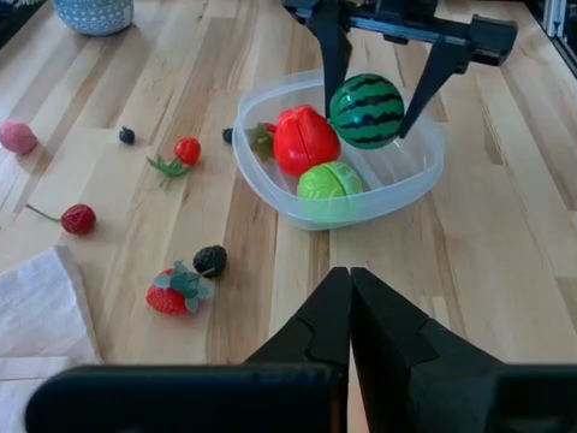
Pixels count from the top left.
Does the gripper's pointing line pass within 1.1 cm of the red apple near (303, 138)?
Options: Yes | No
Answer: No
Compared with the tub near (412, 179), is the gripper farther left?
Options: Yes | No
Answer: Yes
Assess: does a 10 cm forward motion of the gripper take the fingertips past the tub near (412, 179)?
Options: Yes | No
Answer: No
